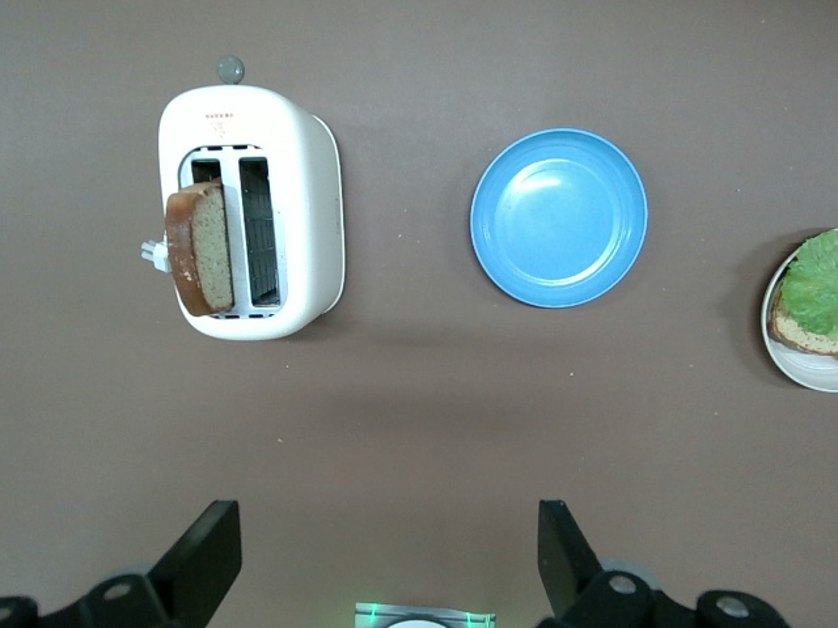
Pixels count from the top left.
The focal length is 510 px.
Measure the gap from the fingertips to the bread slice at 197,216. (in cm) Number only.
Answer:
31
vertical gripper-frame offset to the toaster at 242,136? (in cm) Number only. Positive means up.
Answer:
19
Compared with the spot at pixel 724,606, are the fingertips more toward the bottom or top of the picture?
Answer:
top
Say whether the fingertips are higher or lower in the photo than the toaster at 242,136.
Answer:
lower
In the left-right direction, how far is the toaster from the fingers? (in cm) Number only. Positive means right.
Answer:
-14
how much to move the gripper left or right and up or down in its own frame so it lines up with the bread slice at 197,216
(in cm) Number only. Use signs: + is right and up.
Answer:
-16, 12
